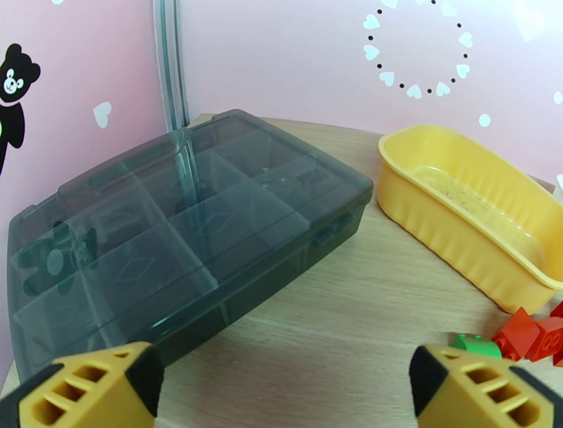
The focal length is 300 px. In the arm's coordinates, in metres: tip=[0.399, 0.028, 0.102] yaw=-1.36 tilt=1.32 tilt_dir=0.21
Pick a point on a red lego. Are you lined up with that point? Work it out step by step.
Red lego: pixel (516, 336)
Going straight down, the gripper lands at: (284, 413)
Gap right in the image: about 0.171 m
Gap up in the image: about 0.019 m
Image right, in the arm's axes = (cos(yaw), sin(yaw)) = (cos(-1.36), sin(-1.36)) = (0.209, -0.978)
Image up, in the arm's axes = (-sin(yaw), cos(yaw)) = (0.978, 0.209)
Move = gap right * image right + gap up * image up = 0.171 * (0.209, -0.978) + 0.019 * (0.978, 0.209) = (0.054, -0.163) m
Goal = tip + move = (0.399, 0.028) + (0.054, -0.163) = (0.453, -0.135) m
Length of the move = sqrt(0.054^2 + (-0.163)^2) = 0.172 m
Lined up (within 0.02 m)? 0.172 >= 0.02, so no
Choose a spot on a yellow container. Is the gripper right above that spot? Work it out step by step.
Yellow container: pixel (516, 239)
Going straight down, the gripper lands at: (284, 413)
Gap right in the image: about 0.272 m
Gap up in the image: about 0.143 m
Image right, in the arm's axes = (cos(yaw), sin(yaw)) = (cos(-1.36), sin(-1.36)) = (0.209, -0.978)
Image up, in the arm's axes = (-sin(yaw), cos(yaw)) = (0.978, 0.209)
Move = gap right * image right + gap up * image up = 0.272 * (0.209, -0.978) + 0.143 * (0.978, 0.209) = (0.197, -0.236) m
Goal = tip + move = (0.399, 0.028) + (0.197, -0.236) = (0.596, -0.208) m
Length of the move = sqrt(0.197^2 + (-0.236)^2) = 0.307 m
Lined up (within 0.02 m)? 0.307 >= 0.02, so no
